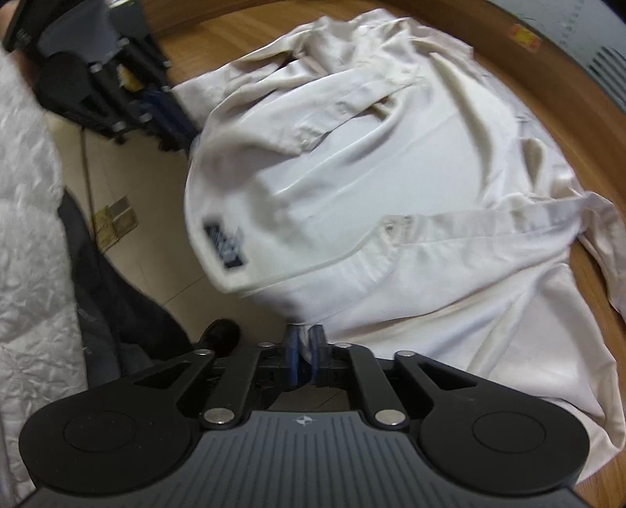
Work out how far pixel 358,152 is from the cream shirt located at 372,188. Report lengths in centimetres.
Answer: 3.9 centimetres.
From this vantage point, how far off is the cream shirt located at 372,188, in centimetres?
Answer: 26.2 centimetres.
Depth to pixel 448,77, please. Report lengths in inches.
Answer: 13.3 inches.
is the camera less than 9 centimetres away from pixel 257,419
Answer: Yes.
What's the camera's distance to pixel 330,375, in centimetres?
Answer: 9.2 centimetres.
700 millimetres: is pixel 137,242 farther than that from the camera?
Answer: Yes.
